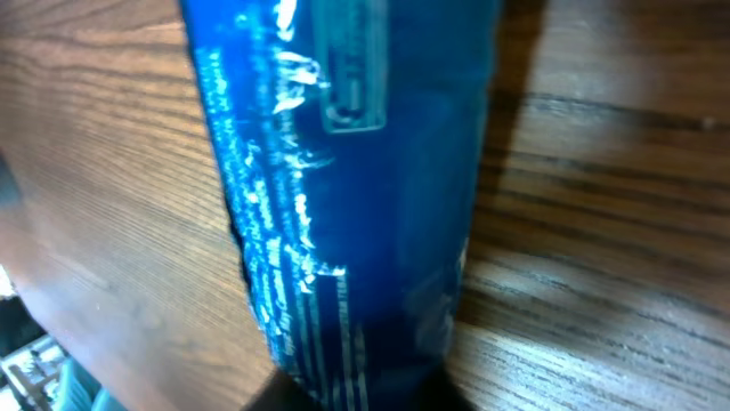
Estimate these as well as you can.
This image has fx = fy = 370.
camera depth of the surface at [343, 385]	6 cm
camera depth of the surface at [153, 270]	20 cm
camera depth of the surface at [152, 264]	19 cm
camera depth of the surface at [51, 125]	19 cm
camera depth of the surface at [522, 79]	6 cm
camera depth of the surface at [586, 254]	7 cm
